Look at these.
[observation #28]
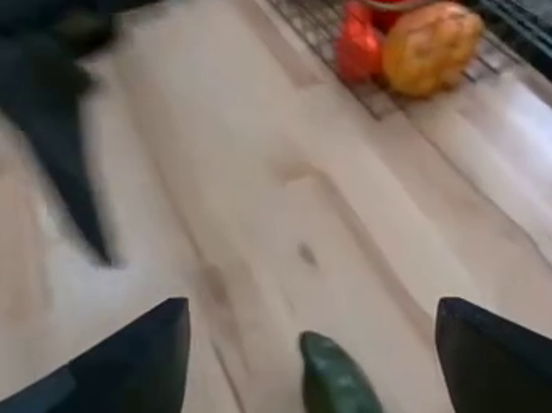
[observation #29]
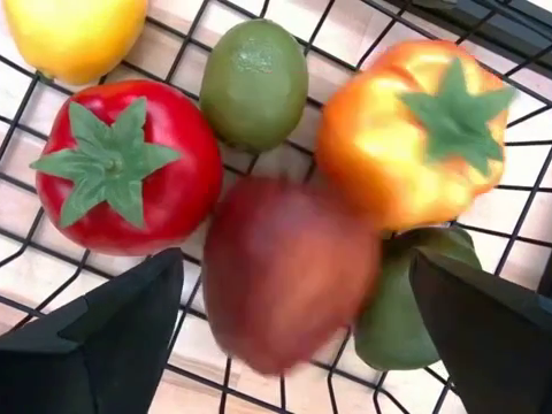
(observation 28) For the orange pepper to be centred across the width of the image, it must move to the left.
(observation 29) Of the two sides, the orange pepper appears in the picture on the right.
